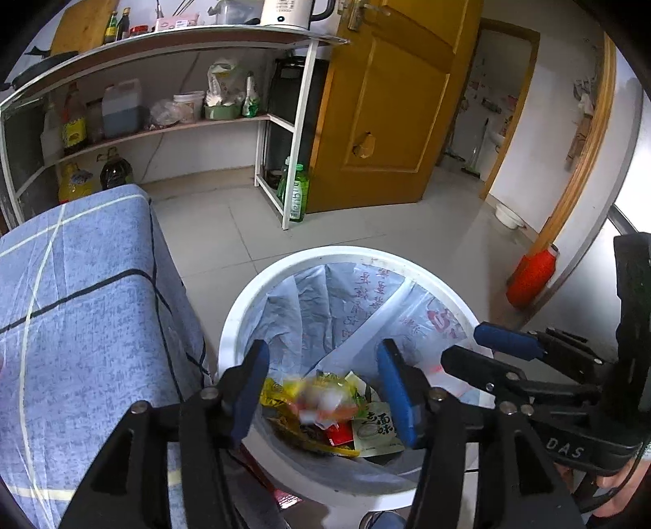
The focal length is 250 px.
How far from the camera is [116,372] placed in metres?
0.11

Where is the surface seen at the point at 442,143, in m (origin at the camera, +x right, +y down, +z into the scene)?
(0.672, -0.757, 1.132)

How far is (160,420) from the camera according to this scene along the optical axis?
0.06m

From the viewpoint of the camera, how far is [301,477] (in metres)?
0.11

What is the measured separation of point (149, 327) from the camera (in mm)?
140

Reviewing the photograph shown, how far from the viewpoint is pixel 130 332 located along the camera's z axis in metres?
0.13

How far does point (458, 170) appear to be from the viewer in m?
2.54

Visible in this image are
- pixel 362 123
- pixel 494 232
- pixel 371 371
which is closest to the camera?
pixel 371 371

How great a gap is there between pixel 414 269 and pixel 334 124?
0.79 meters

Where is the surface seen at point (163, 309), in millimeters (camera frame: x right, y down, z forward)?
(-137, 26, 184)

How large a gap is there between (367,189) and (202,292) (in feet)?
2.82

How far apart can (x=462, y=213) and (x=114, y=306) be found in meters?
1.84

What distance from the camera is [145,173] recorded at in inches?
33.35

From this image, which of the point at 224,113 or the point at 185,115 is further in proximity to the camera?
the point at 224,113

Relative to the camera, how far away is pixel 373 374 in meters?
0.31

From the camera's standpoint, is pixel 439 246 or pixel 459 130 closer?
pixel 439 246

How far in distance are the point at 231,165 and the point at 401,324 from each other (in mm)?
1134

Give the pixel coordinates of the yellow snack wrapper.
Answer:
(322, 400)
